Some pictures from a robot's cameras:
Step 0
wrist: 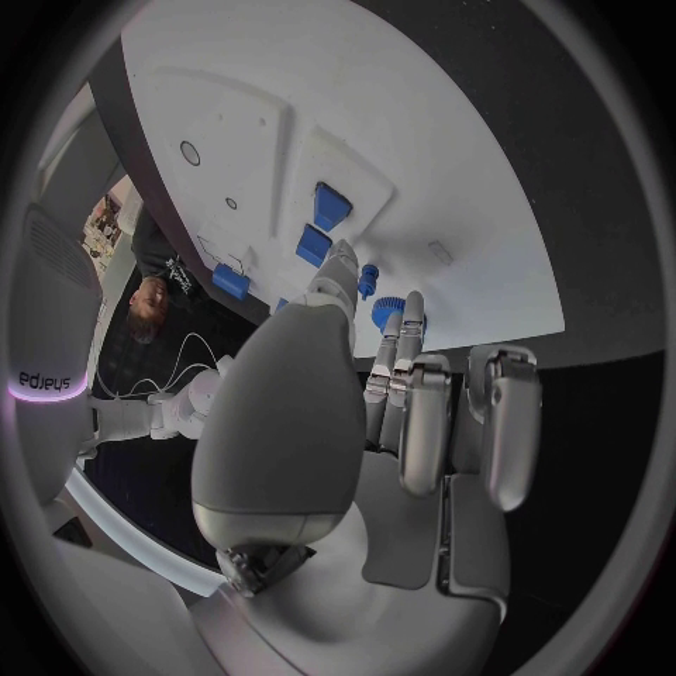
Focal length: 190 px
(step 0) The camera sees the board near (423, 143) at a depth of 0.067 meters.
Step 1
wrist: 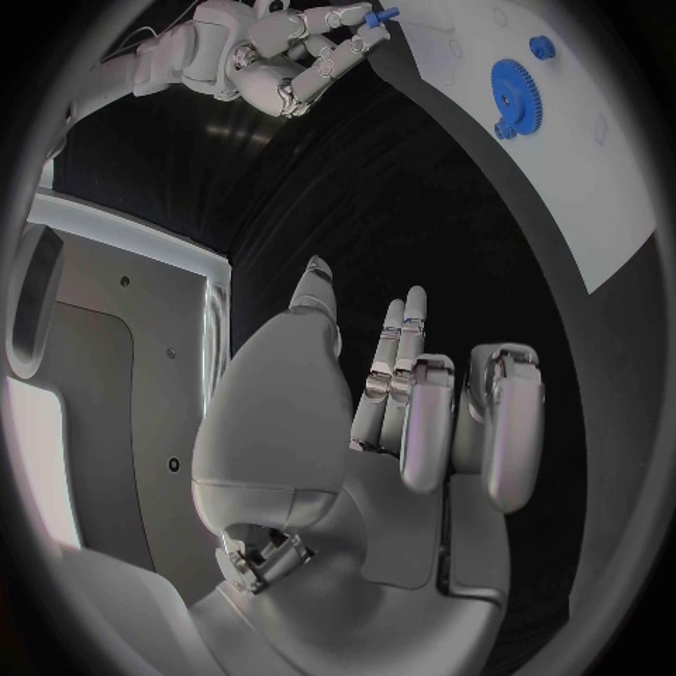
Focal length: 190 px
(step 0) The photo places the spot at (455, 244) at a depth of 0.105 meters.
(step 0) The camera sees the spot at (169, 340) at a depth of 0.875 meters.
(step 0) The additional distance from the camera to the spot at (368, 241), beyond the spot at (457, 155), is 0.069 meters.
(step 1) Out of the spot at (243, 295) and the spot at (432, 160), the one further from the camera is the spot at (243, 295).
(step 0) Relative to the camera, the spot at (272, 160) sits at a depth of 0.096 meters.
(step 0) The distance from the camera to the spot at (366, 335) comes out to 0.299 meters.
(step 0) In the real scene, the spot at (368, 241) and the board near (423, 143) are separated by 0.071 meters, point to point.
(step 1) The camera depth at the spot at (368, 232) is 0.590 meters.
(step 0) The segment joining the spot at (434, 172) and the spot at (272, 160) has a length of 0.095 meters.
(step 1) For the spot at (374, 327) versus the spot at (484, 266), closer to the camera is the spot at (484, 266).
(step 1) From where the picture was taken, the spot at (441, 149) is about 0.438 meters away.
